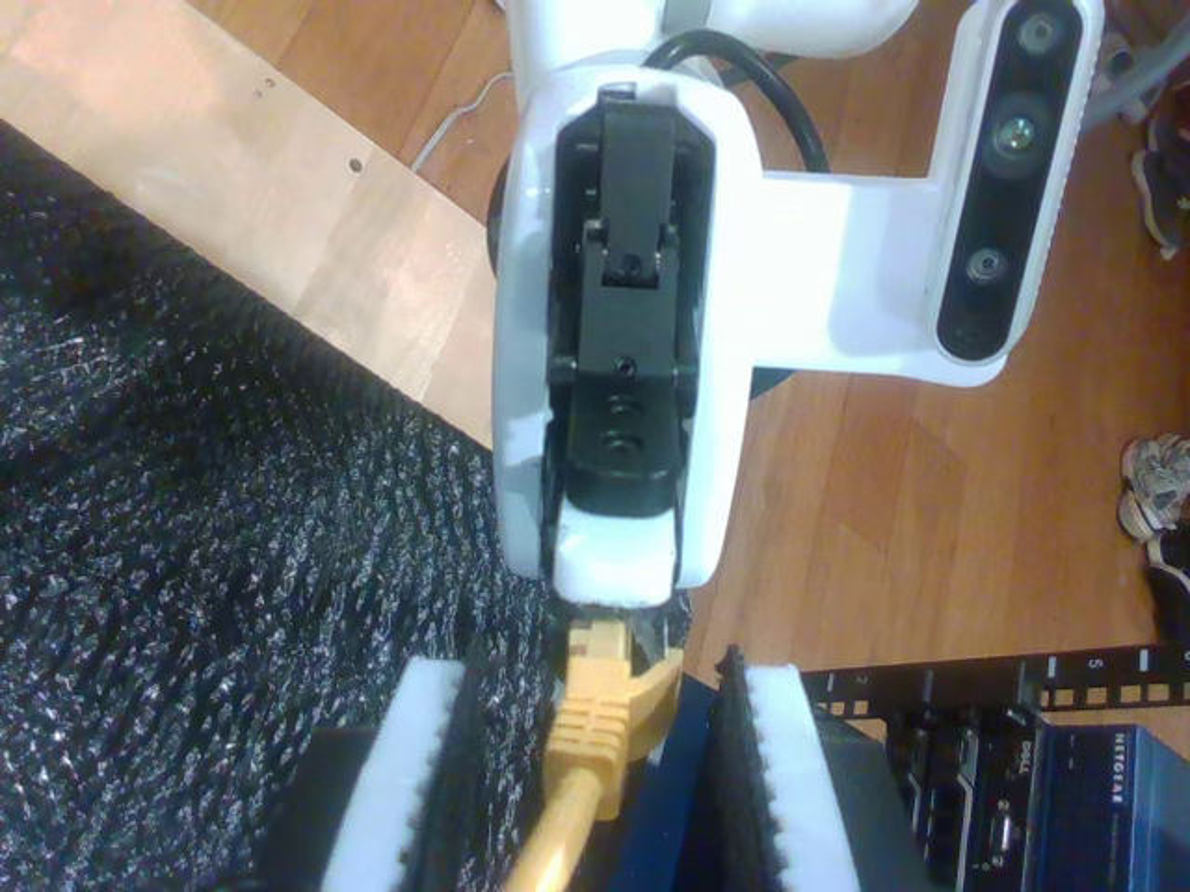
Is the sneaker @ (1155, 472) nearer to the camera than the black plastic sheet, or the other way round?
The black plastic sheet.
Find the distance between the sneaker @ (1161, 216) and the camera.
132.4 in.
